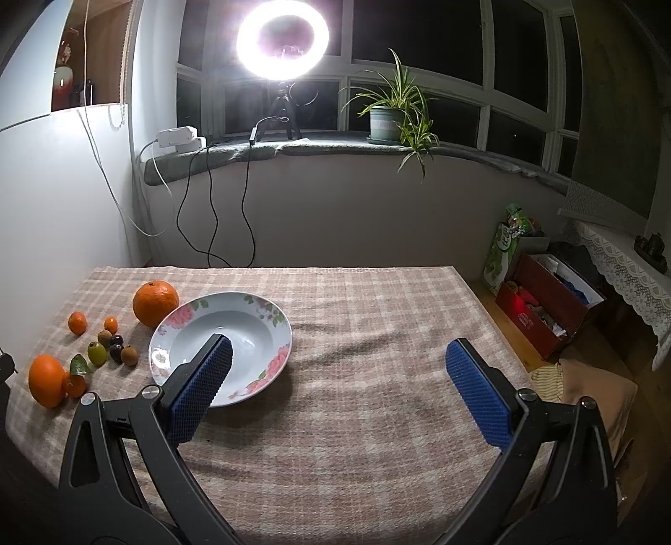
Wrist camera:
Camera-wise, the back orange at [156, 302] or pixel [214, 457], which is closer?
pixel [214, 457]
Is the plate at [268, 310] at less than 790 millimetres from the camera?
Yes.
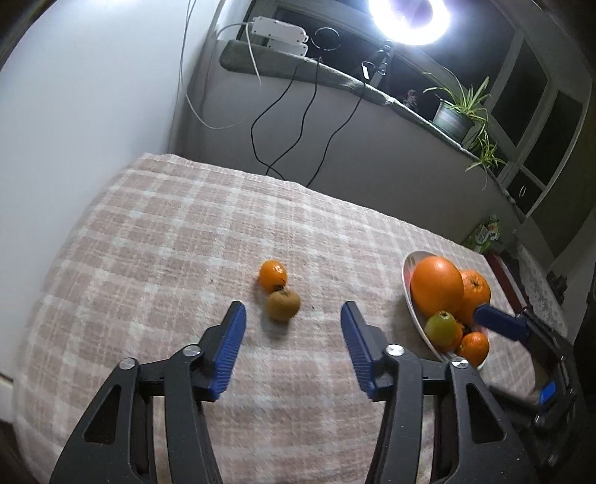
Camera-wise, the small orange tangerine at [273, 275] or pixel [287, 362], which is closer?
pixel [287, 362]
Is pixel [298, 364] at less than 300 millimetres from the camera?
Yes.
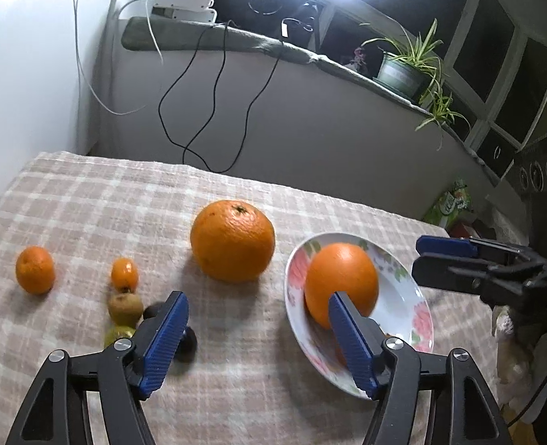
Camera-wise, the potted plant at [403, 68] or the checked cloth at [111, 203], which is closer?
checked cloth
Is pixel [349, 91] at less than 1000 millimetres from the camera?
Yes.
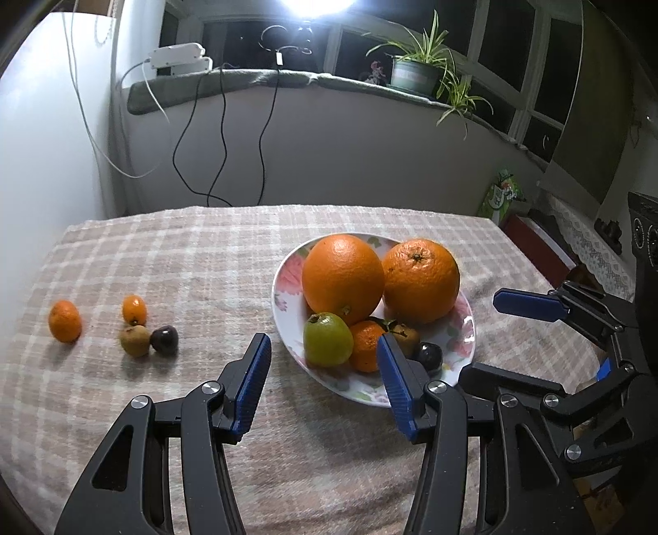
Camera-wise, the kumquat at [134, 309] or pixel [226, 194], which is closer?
kumquat at [134, 309]
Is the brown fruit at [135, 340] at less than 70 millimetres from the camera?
No.
